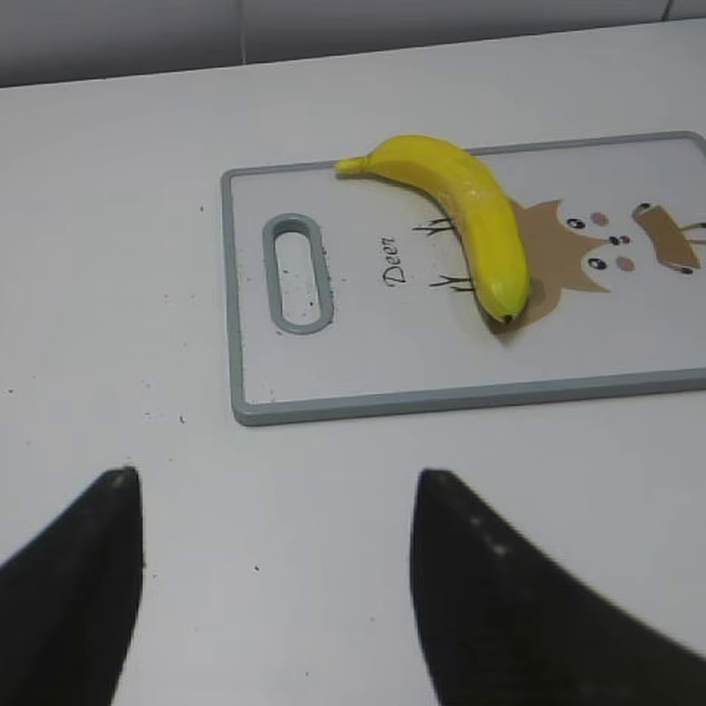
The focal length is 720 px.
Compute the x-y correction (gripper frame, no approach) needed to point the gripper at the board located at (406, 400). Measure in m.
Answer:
Right 0.076 m and down 0.104 m
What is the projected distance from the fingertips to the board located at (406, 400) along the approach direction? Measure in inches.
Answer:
~10.3 in
